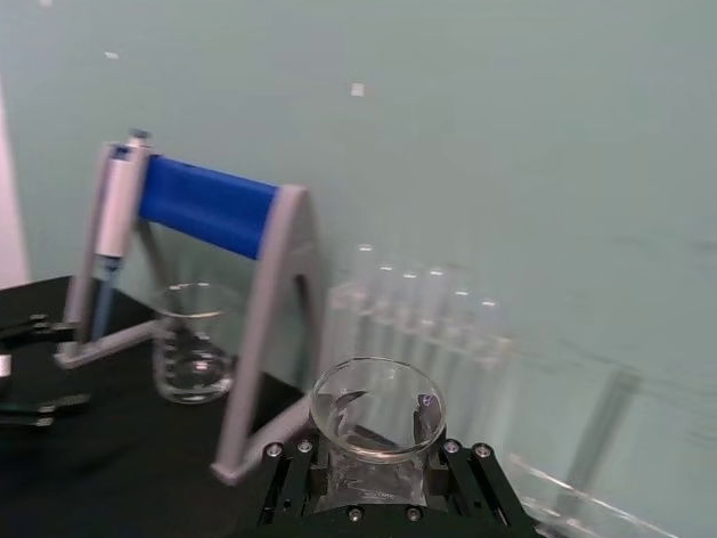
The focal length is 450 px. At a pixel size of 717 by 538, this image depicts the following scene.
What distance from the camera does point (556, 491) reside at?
0.398 meters

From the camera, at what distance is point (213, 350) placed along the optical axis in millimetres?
510

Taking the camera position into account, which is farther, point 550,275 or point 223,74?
point 223,74

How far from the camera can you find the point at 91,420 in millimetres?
467

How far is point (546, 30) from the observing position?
12.92 inches

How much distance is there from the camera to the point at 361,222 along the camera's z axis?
0.460 m

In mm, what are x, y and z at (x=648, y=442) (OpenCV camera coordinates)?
(230, 138, 355)

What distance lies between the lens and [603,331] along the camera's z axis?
13.92 inches

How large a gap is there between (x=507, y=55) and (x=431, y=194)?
126 millimetres

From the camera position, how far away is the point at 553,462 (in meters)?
0.403

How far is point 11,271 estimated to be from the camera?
96.9 cm

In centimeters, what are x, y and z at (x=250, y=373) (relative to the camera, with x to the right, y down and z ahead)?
(-9.7, 9.3, 39.9)

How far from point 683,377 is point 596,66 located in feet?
0.772

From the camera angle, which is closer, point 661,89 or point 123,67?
point 661,89

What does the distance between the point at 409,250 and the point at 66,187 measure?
2.273 feet

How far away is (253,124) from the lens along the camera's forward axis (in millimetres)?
513

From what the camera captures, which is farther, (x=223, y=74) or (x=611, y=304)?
(x=223, y=74)

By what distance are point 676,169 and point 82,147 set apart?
0.811 metres

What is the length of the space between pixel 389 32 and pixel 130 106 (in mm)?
428

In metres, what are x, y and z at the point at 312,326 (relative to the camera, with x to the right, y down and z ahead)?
(-0.048, 0.061, 0.472)

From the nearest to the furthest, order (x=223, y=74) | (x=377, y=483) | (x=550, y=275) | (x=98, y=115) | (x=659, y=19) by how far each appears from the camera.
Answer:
(x=377, y=483) → (x=659, y=19) → (x=550, y=275) → (x=223, y=74) → (x=98, y=115)

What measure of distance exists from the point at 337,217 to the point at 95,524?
34.7 cm

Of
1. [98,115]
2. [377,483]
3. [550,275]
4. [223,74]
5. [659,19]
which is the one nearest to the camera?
[377,483]
